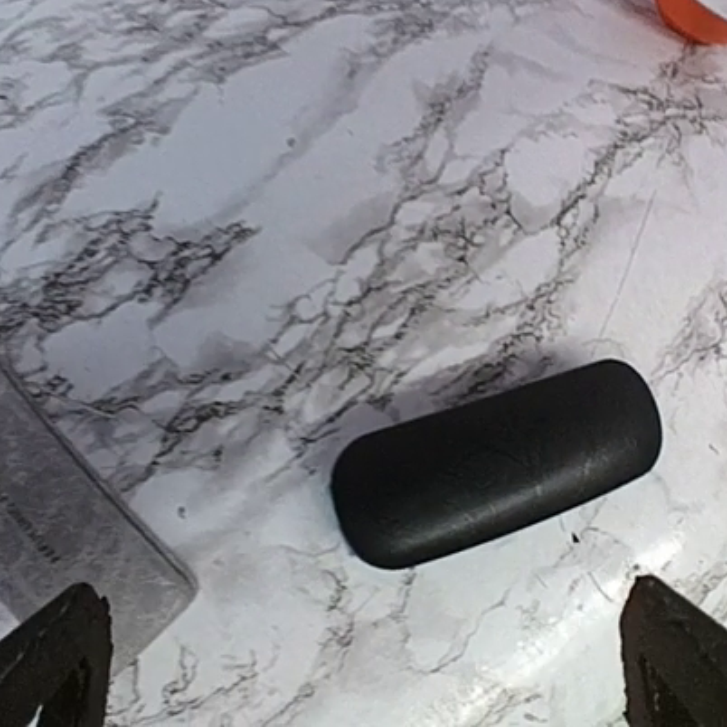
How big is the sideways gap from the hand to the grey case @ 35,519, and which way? left by 5.2 inches
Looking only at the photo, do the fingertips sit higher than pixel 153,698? yes
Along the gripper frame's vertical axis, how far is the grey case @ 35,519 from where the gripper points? down by 3.2 inches
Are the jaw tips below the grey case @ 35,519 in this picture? yes
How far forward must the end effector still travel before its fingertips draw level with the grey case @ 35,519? 3.8 inches
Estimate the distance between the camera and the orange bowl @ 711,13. 13.5 inches
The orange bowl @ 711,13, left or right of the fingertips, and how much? right by 9.6 inches
